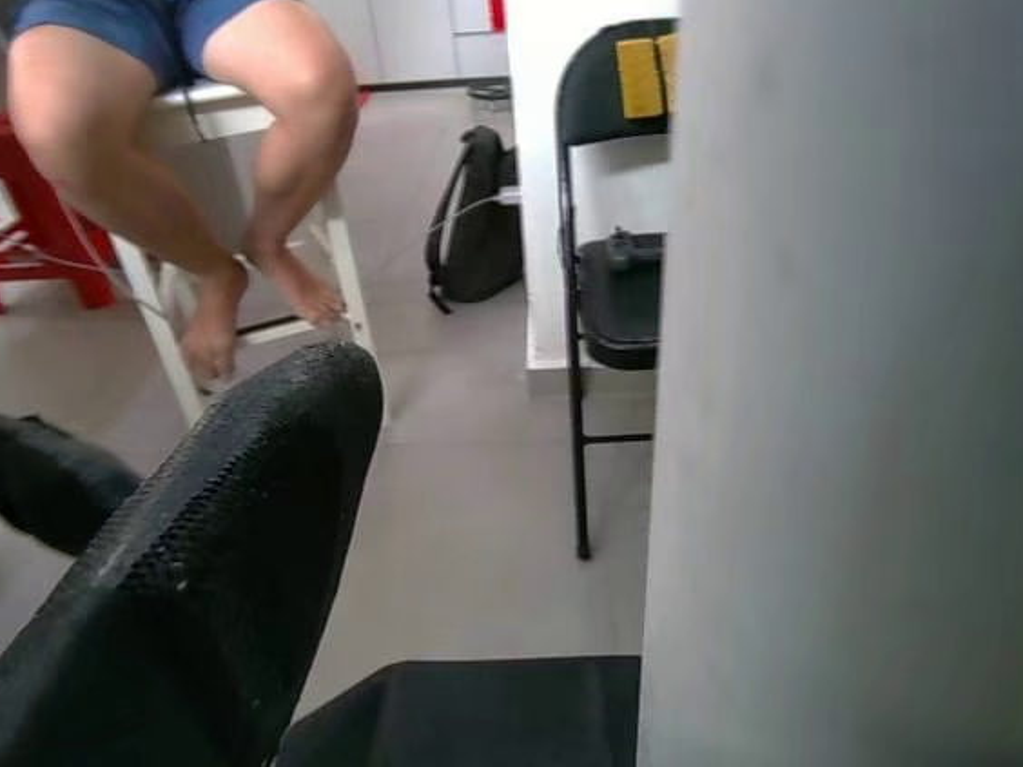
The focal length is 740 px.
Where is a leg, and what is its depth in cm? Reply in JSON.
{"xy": [82, 95], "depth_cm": 81.9}
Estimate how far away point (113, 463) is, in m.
0.183
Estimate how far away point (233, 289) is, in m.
1.032
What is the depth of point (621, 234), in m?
1.099
